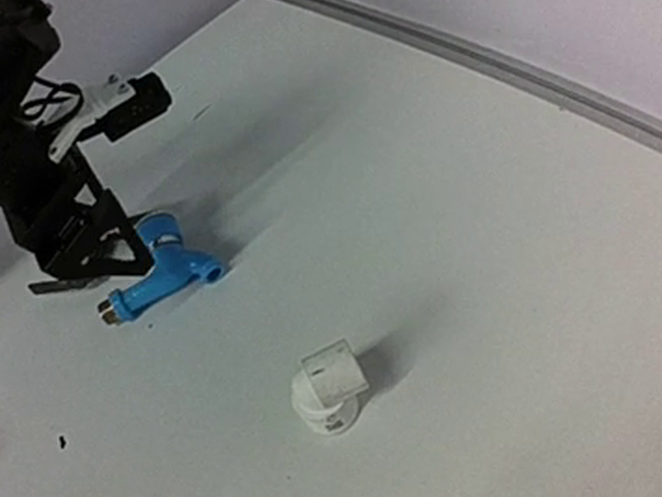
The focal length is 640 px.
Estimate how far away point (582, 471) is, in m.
0.334
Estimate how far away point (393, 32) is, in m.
0.663
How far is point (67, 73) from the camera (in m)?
0.733
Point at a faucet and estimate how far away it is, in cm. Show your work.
Position in the image: (181, 265)
Opposite edges: (112, 322), (183, 246)
Apparent span = sqrt((183 - 112)^2 + (322 - 246)^2) = 104 px
Real span ≈ 8.8 cm
Depth = focal length * real span / apparent span = 640 * 8.8 / 104 = 54.2 cm
